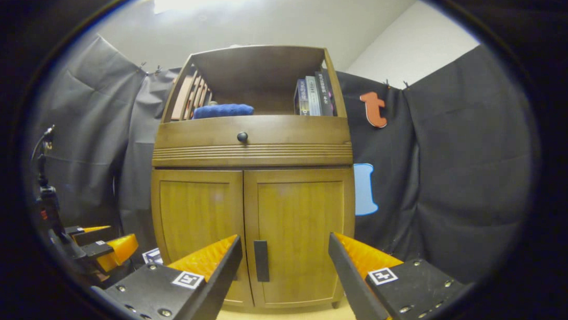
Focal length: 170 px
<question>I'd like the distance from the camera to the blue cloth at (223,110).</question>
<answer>Somewhere near 16.5 in.</answer>
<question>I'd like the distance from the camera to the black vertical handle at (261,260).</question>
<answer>Somewhere near 12.2 in.</answer>
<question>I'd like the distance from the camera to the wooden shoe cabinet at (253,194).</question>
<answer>Somewhere near 14.1 in.</answer>
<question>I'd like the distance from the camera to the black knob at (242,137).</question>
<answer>Somewhere near 14.4 in.</answer>
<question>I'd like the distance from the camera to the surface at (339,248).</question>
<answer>Somewhere near 4.6 in.</answer>
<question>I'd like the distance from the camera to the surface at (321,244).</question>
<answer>Somewhere near 13.4 in.</answer>
